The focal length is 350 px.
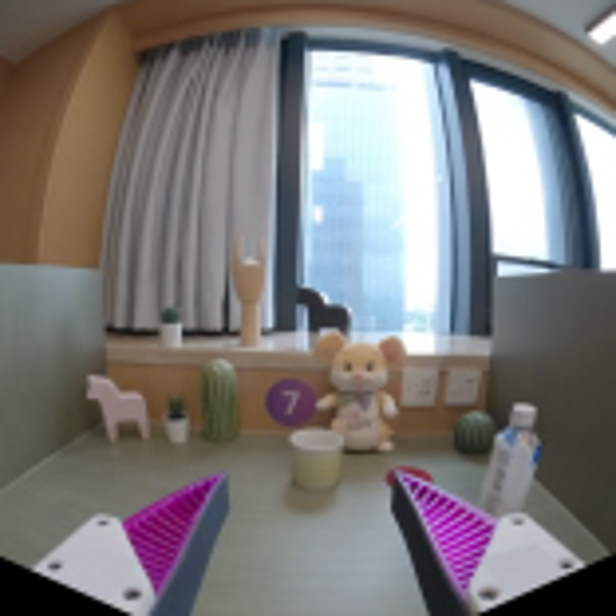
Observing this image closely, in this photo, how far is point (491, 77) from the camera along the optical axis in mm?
1330

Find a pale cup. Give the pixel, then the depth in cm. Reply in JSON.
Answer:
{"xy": [317, 460], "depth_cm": 52.7}

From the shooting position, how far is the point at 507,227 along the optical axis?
1.389 meters

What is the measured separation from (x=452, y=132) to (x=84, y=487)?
180.7 cm

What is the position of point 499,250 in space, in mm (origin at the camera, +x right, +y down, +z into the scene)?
(867, -280, 1387)

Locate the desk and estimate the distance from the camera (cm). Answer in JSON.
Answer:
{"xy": [298, 574], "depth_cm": 32.5}

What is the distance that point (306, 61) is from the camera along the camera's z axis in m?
1.307

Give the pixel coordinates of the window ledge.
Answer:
[258,337]

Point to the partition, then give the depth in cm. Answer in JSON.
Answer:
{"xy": [594, 357], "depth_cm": 38.9}

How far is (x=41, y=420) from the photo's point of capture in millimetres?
524

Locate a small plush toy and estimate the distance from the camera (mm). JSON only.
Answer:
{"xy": [361, 385], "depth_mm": 683}

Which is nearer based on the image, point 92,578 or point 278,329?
point 92,578

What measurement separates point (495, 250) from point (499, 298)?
78.5 cm

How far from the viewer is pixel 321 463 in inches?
20.80

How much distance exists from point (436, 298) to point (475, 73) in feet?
4.172

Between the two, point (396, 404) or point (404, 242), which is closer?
point (396, 404)

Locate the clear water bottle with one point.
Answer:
(515,460)

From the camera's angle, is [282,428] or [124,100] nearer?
[282,428]

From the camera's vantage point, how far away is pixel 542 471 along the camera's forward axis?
48.4 cm

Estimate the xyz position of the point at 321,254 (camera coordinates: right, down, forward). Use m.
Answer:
(0.057, -0.222, 1.422)

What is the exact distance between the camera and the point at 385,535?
1.331 feet

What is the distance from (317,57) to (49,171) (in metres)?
1.317

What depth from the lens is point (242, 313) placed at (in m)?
0.890
